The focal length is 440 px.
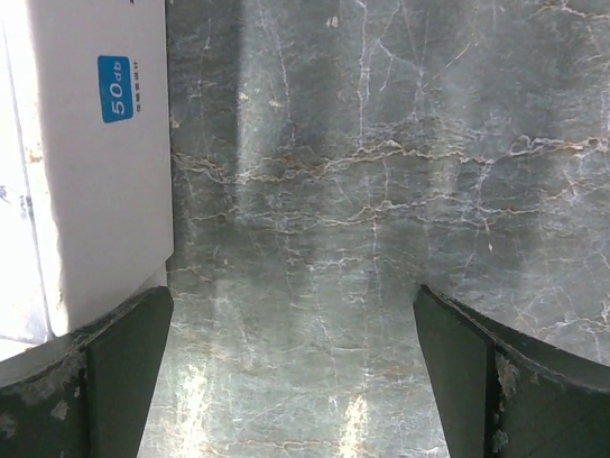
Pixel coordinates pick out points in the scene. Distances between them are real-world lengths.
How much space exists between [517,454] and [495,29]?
0.350 ft

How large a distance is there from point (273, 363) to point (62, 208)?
104 millimetres

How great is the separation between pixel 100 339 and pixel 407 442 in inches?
5.19

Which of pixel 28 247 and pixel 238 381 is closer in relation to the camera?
pixel 28 247

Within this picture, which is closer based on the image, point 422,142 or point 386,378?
point 422,142

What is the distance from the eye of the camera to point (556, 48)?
4.80 inches

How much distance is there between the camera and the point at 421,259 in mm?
148

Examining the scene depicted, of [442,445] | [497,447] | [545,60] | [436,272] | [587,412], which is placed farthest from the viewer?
[442,445]

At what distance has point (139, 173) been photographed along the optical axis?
0.418ft

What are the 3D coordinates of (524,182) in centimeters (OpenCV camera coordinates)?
(6.7, -1.4, 13.5)

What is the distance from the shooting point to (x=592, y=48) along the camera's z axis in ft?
0.396

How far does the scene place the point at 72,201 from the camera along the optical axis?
9.8 cm

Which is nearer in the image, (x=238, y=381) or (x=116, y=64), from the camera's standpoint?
(x=116, y=64)

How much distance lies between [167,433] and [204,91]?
5.86 inches

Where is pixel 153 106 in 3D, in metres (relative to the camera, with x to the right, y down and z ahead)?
(-0.046, -0.037, 0.131)

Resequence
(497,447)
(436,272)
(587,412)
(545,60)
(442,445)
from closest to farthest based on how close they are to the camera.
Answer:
1. (587,412)
2. (497,447)
3. (545,60)
4. (436,272)
5. (442,445)

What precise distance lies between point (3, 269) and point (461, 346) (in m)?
0.112

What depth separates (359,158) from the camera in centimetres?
14.0

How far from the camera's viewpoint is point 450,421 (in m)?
0.119

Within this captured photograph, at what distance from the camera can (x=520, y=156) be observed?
0.435 feet

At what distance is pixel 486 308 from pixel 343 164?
0.070 metres

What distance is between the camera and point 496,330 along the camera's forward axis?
0.336 ft

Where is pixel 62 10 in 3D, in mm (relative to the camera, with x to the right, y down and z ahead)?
(-49, -44, 87)
